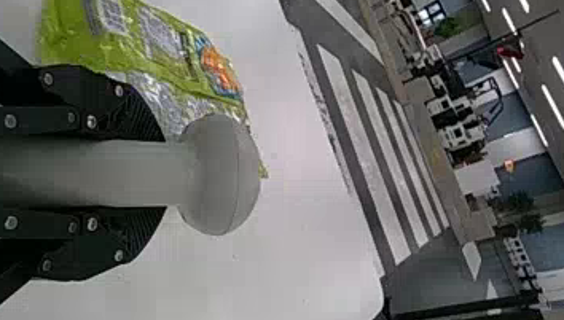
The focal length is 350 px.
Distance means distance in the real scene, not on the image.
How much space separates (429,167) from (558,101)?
454.8cm

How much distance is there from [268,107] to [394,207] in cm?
330.1

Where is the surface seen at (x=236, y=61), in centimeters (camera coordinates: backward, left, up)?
(-50.3, 6.6, 14.3)

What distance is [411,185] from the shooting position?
14.983 ft

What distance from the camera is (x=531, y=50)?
8.472 meters

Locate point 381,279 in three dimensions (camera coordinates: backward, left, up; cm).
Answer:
(-256.9, -73.8, -89.1)

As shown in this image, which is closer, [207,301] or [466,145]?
[207,301]

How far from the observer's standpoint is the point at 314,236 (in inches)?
19.36

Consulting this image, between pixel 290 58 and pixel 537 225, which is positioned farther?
pixel 537 225

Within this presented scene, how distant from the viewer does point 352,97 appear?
3866 millimetres

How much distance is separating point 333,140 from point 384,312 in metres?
1.343

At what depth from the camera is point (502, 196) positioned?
505.25 inches

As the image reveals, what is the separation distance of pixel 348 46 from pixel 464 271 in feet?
12.580

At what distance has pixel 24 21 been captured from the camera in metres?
0.274

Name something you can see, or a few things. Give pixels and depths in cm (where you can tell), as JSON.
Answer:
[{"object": "green snack bag", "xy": [158, 43]}, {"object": "white table", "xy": [246, 268], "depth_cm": 35.4}, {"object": "grey scanner", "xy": [220, 177]}]

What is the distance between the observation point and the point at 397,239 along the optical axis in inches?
127.59

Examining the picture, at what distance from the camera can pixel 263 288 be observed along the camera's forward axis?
36.3 centimetres

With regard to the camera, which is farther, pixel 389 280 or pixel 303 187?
pixel 389 280
